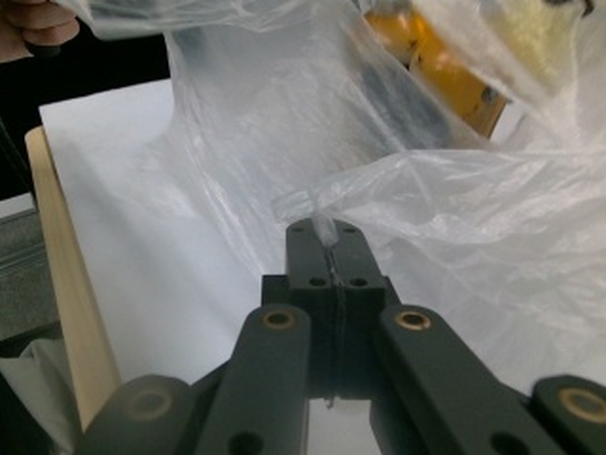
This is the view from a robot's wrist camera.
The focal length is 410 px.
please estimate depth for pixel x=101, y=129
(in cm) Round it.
45 cm
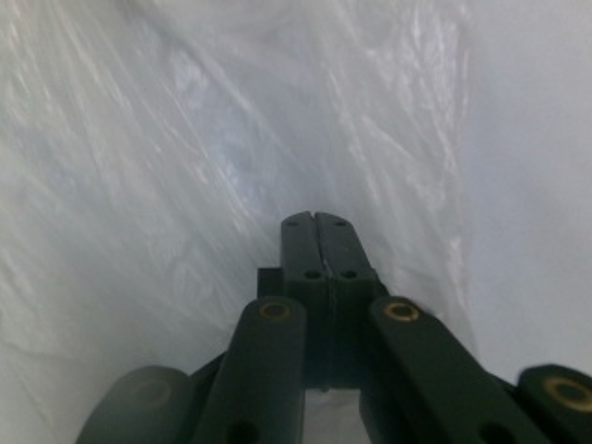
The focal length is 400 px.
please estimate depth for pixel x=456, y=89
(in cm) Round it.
13 cm
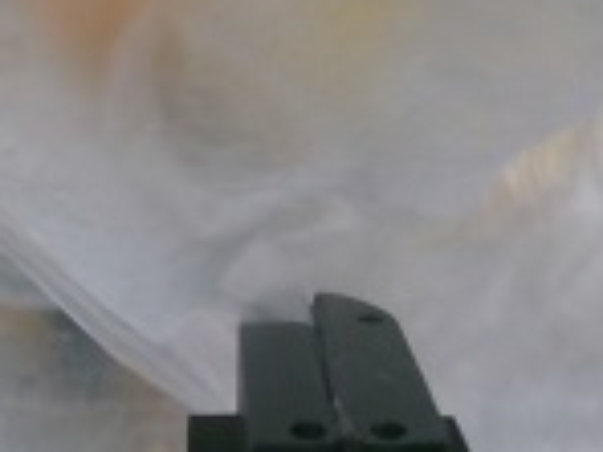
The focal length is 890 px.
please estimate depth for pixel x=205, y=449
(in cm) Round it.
8 cm
